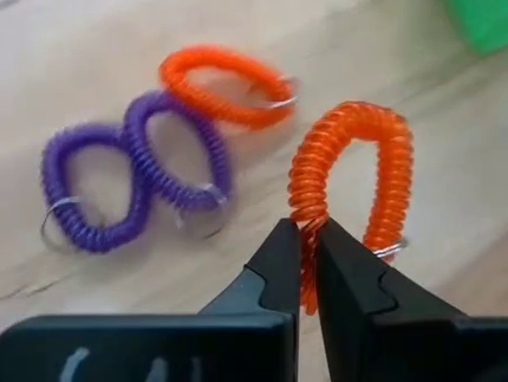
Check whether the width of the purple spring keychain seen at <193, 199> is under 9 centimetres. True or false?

true

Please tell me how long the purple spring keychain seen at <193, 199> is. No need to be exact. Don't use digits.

six centimetres

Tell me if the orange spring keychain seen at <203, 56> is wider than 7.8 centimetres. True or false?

false

